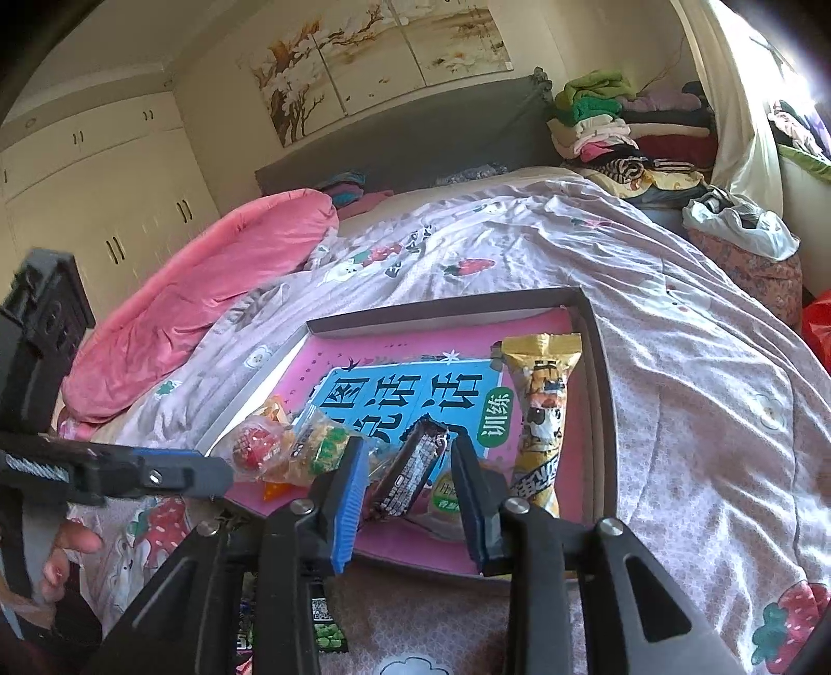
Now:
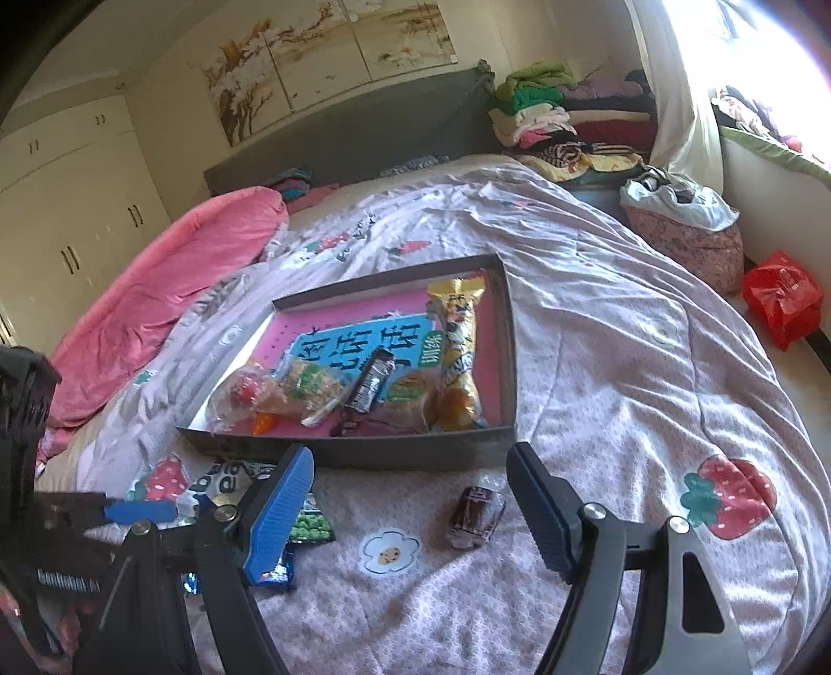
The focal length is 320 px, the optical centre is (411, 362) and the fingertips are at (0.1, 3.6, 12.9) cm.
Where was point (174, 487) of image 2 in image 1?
[175, 533]
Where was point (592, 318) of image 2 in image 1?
[696, 389]
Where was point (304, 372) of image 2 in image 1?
[326, 438]
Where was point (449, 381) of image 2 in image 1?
[526, 495]
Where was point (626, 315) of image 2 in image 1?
[733, 387]
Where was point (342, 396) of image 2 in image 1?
[375, 474]
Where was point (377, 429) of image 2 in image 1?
[417, 533]
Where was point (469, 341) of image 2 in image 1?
[558, 437]
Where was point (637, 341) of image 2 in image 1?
[744, 426]
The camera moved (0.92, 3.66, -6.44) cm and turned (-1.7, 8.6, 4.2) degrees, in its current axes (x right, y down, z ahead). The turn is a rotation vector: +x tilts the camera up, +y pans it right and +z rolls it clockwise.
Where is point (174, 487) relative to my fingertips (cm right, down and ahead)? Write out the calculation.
Same point in image 1: (175, 533)
Lens distortion: too large to triangulate
Depth by eye ≈ 22.2 cm
Right of the camera ≈ -22.4 cm
Down from the camera ≈ 11.7 cm
Offset = (right, down, depth) - fingertips = (-22.4, 11.7, 22.2) - (0.1, 3.6, 12.9) = (-22.5, 8.1, 9.3) cm
Would the fingertips close on that exact spot? no
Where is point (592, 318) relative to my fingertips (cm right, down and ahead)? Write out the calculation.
Same point in image 1: (696, 389)
Lens distortion: too large to triangulate
Depth by eye ≈ 22.5 cm
Right of the camera ≈ 14.5 cm
Down from the camera ≈ -3.6 cm
Offset = (right, down, depth) - fingertips = (14.5, -3.6, 22.5) - (0.1, 3.6, 12.9) = (14.4, -7.2, 9.6) cm
Would the fingertips close on that exact spot? no
